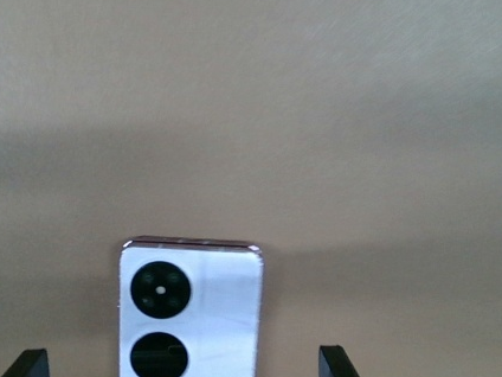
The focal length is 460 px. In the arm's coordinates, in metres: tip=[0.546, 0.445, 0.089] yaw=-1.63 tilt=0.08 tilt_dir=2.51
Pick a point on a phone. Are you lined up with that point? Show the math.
Phone: at (190, 292)
Where the gripper would land: (197, 283)
Gap right in the picture: about -0.004 m
Gap up in the picture: about -0.004 m
Picture right, in the arm's axes = (cos(yaw), sin(yaw)) = (cos(-1.63), sin(-1.63)) = (-0.059, -0.998)
Picture up, in the arm's axes = (-sin(yaw), cos(yaw)) = (0.998, -0.059)
Move = gap right * picture right + gap up * picture up = -0.004 * (-0.059, -0.998) + (-0.004) * (0.998, -0.059) = (-0.004, 0.004) m
Target = tip + move = (0.546, 0.445) + (-0.004, 0.004) = (0.542, 0.449) m
Length of the move = sqrt((-0.004)^2 + 0.004^2) = 0.006 m
Lined up (within 0.02 m)? 0.006 < 0.02, so yes
